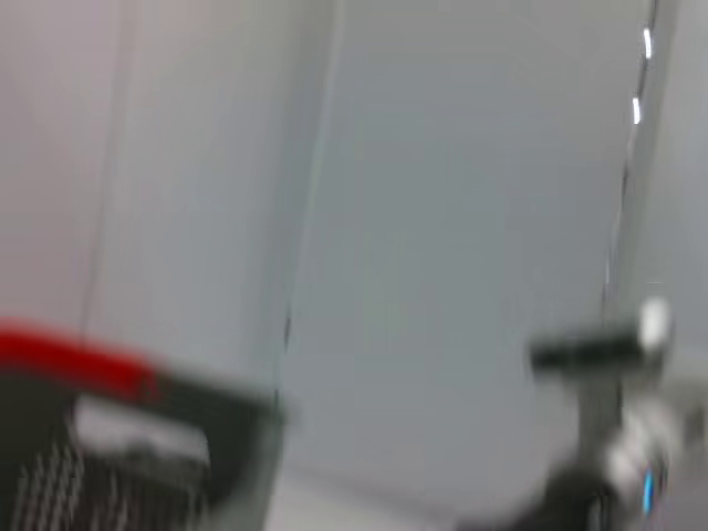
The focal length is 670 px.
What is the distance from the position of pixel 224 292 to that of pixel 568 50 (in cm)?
53.4

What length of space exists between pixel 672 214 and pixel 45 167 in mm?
700

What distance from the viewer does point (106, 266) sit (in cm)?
58.4

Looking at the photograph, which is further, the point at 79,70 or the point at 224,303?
the point at 224,303

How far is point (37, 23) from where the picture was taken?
47.9 cm

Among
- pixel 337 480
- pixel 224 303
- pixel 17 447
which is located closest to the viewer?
pixel 17 447

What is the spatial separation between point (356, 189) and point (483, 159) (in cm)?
17.5

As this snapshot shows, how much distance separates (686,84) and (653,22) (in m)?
0.094

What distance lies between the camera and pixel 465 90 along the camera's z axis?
0.902m

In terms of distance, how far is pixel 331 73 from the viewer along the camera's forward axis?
0.936m

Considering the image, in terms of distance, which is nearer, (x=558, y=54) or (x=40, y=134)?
(x=40, y=134)

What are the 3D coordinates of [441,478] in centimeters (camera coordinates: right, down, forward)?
(12.2, 26.8, 87.2)

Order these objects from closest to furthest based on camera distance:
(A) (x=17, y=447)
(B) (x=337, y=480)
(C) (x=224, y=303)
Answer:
(A) (x=17, y=447), (C) (x=224, y=303), (B) (x=337, y=480)

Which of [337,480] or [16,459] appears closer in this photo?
[16,459]

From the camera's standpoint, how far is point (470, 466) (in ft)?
2.834

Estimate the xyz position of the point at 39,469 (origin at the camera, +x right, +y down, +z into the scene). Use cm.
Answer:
(-21.7, 14.1, 48.1)

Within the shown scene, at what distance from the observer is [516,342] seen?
861 millimetres

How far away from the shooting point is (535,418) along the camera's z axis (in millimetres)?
849

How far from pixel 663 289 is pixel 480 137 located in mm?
295

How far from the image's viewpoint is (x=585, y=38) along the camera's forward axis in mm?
867

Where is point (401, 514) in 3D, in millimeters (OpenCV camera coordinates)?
(70, 318, 881)

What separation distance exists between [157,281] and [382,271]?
0.350 m

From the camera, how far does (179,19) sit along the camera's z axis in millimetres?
614
